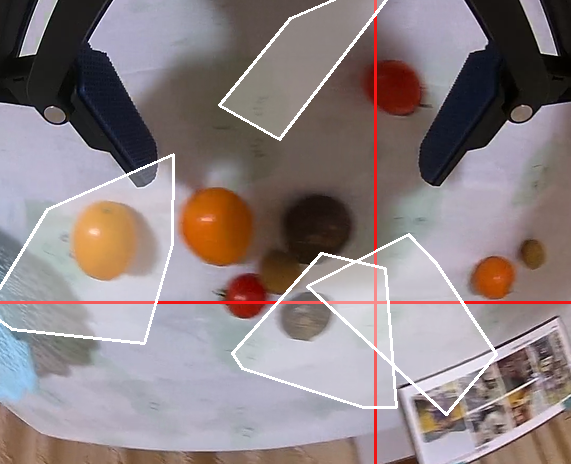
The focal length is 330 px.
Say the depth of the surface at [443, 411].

34.8 centimetres

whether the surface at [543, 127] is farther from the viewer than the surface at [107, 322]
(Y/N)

N

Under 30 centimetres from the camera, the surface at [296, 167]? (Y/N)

Y

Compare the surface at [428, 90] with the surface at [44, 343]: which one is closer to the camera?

the surface at [428, 90]

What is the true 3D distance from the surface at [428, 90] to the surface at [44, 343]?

34.5 centimetres

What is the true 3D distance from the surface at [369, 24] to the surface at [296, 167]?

8.3 centimetres

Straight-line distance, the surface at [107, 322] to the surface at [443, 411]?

41.2 centimetres

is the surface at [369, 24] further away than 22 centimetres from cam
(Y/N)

N

